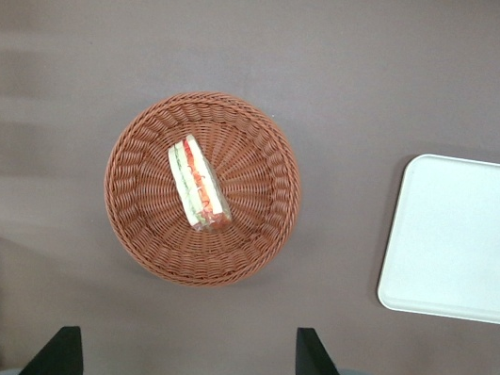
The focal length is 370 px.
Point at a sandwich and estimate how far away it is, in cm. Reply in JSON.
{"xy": [207, 211], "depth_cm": 47.9}
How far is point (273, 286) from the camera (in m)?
0.630
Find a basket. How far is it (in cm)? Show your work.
Position in the image: (249, 154)
Edges: (104, 189), (299, 189)
Size in pixels = 299 - 104 = 195 px
Physical size ≈ 29.3 cm
Depth = focal length * physical size / size in pixels = 370 * 29.3 / 195 = 55.6 cm
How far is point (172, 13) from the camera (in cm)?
55.7
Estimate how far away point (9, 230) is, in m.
0.624
